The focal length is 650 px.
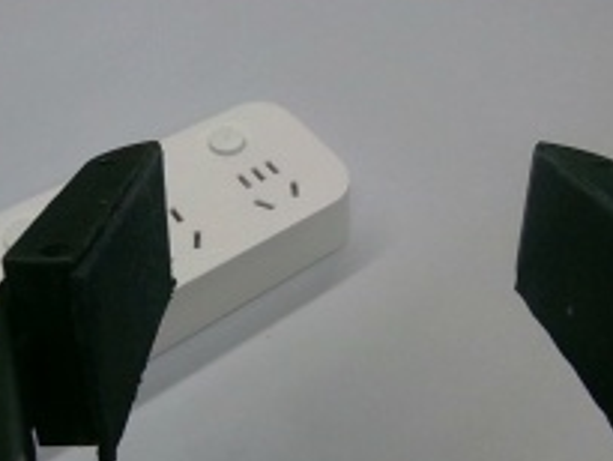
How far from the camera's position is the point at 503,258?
10.49 inches

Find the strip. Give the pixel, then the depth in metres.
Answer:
[258,211], 0.240 metres

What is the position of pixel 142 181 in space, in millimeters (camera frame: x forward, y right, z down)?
(95, -24, -7)

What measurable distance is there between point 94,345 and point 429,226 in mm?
215

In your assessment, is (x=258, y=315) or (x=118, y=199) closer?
(x=118, y=199)

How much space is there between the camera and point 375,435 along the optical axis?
21.8 cm

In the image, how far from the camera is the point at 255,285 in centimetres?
24.6

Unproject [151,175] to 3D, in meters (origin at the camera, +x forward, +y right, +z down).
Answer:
(0.098, -0.024, -0.008)

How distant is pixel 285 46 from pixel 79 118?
11.8 centimetres

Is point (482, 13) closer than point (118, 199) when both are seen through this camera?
No

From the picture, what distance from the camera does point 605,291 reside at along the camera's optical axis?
87 millimetres

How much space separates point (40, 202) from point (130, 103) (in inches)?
4.05

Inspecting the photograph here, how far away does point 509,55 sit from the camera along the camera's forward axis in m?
0.358

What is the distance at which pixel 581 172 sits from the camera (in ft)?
0.313

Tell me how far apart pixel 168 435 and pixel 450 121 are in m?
0.199

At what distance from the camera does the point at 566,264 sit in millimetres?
96

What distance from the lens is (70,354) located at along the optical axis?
0.076 meters

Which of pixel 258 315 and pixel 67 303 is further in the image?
pixel 258 315
